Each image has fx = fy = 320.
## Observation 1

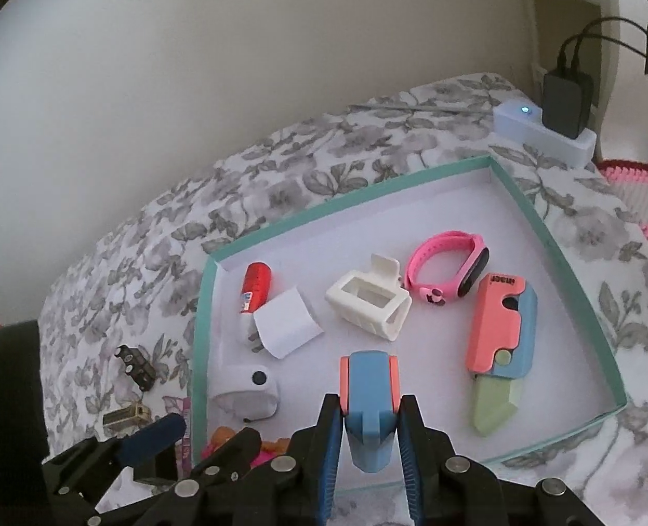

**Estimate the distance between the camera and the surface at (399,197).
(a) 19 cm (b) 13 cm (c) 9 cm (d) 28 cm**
d

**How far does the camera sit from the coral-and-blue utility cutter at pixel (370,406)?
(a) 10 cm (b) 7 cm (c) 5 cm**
a

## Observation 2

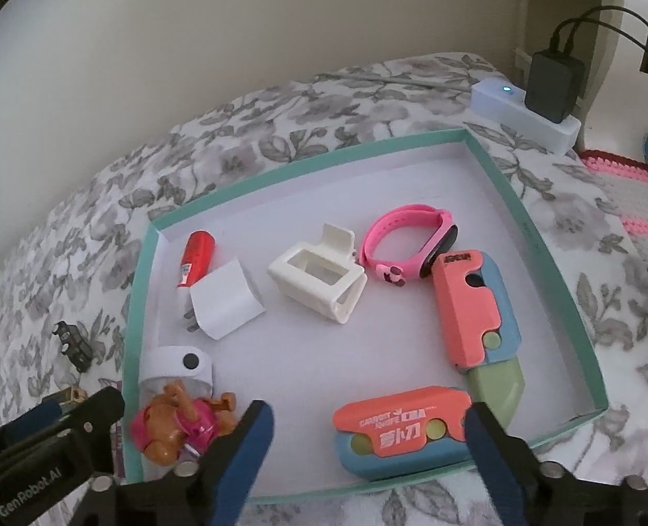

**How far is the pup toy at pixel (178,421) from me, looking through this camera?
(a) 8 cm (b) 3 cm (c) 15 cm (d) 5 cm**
c

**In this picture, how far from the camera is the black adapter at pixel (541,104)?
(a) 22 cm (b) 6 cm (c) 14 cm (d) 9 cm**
a

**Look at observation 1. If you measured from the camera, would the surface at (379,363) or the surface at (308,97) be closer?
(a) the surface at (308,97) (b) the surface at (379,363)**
b

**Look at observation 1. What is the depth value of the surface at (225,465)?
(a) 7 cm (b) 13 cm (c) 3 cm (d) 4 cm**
b

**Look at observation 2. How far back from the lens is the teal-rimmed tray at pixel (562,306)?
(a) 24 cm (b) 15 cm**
b

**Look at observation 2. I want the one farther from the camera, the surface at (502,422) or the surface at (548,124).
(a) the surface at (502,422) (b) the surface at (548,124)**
b

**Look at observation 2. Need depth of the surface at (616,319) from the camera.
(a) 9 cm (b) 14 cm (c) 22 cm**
b

